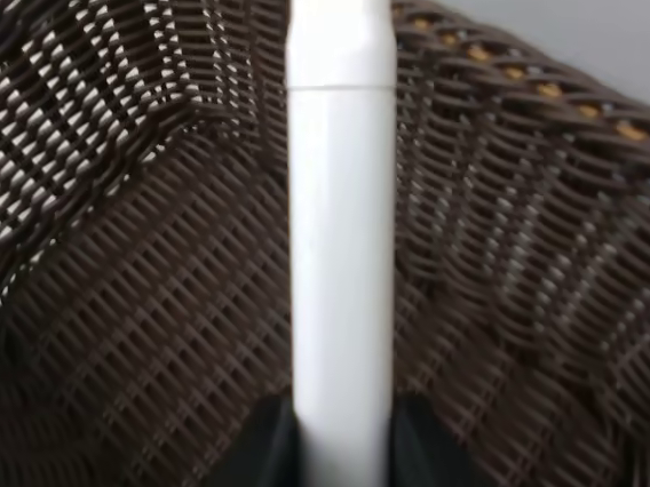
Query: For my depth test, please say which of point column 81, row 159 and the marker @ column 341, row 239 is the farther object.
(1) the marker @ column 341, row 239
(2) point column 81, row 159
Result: 2
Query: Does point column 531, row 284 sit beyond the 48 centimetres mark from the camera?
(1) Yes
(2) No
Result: 2
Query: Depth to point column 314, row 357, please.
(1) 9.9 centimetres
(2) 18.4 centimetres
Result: 1
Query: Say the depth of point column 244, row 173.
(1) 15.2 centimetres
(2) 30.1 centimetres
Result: 2
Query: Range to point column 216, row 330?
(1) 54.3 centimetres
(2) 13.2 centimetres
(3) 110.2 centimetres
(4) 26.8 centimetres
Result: 4
